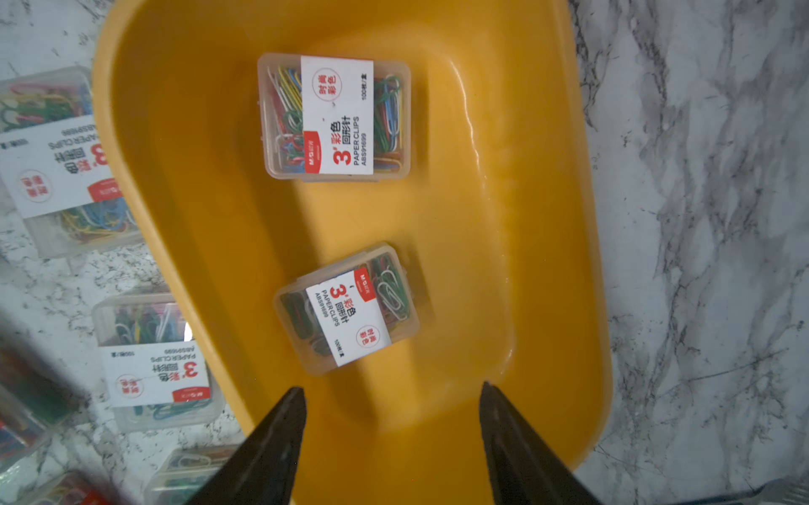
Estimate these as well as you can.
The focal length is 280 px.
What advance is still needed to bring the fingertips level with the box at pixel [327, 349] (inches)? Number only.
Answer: 2.1
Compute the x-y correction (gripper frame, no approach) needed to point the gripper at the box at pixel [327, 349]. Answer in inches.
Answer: left 1.5, down 1.2
